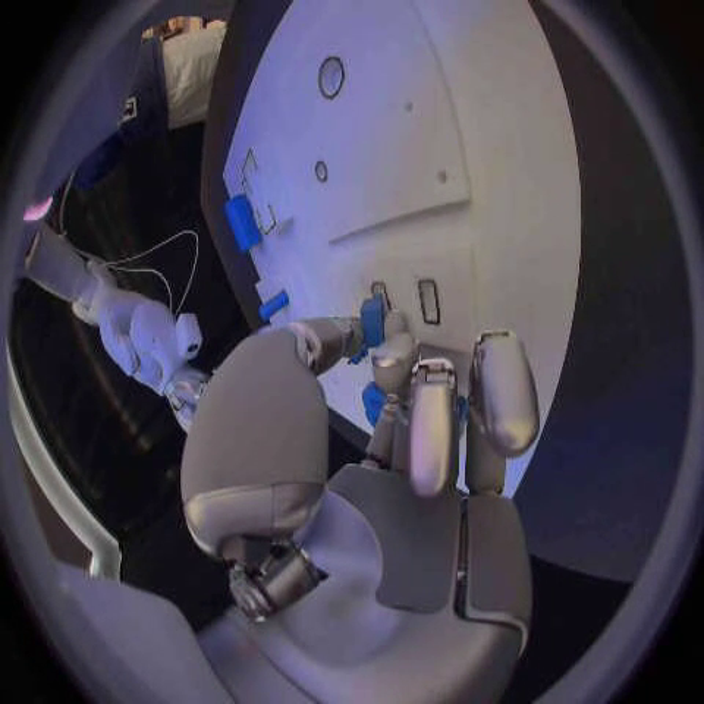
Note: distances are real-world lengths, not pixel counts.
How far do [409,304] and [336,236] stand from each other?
0.067m

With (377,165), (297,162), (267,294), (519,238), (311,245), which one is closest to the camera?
(519,238)

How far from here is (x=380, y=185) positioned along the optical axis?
3.70 inches

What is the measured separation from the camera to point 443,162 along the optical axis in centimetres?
6.8

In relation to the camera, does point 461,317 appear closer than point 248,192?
Yes

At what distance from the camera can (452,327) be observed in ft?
0.352

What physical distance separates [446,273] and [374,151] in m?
0.065

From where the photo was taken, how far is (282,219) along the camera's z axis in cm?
16.5

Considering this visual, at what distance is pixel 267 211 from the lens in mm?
163

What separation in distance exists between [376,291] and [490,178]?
0.090 m

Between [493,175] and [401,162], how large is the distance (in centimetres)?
4.4

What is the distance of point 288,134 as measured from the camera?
114 mm

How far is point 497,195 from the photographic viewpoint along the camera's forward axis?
0.064 meters

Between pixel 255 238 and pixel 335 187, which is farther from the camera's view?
pixel 255 238

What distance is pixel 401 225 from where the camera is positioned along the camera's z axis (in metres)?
0.105

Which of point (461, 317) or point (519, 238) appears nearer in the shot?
point (519, 238)

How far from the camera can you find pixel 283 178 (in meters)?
0.141

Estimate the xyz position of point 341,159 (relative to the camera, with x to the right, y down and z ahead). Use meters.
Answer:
(-0.009, -0.094, 0.100)

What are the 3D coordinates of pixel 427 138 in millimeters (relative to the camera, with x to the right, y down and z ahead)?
(33, -77, 67)

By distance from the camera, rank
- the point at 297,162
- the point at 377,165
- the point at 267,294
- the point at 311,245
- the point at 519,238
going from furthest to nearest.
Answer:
the point at 267,294 > the point at 311,245 > the point at 297,162 > the point at 377,165 > the point at 519,238

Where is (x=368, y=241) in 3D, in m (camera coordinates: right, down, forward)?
(0.009, -0.059, 0.126)

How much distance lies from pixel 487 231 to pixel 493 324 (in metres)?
0.041

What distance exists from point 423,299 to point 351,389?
0.563ft
